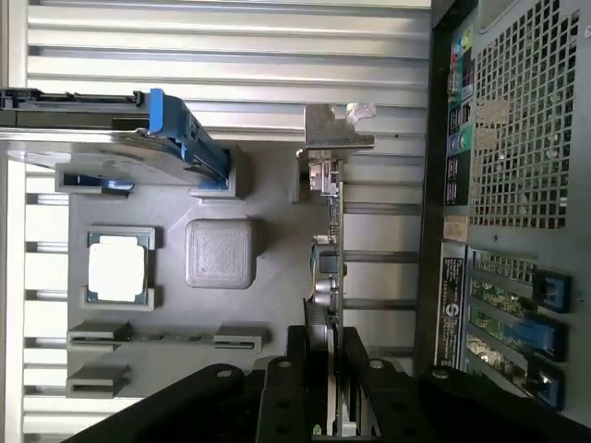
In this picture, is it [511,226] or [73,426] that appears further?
[73,426]

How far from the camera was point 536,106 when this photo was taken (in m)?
0.17

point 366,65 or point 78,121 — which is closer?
point 78,121

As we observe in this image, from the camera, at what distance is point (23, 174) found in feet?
0.97

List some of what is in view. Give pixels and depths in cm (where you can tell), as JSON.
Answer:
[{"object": "gpu", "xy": [329, 231]}, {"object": "grey tray", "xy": [268, 305], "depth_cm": 29.1}]

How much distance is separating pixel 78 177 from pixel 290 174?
0.15m

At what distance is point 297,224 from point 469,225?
0.12 meters

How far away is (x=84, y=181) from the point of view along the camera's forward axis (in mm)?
264

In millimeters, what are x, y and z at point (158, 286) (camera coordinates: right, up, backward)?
(-109, -49, -290)

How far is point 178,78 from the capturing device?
296mm

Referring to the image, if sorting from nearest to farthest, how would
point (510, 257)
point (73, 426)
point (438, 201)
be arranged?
point (510, 257)
point (438, 201)
point (73, 426)

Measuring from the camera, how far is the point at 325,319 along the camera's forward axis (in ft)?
0.46

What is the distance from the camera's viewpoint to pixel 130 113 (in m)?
0.14

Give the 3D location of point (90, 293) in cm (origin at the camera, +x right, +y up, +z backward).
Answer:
(-15.8, -5.2, -27.9)

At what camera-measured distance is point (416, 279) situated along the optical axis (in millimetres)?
296

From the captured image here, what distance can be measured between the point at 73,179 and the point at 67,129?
0.14 meters

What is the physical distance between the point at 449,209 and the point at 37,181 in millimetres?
328

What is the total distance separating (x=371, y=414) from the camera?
84 millimetres
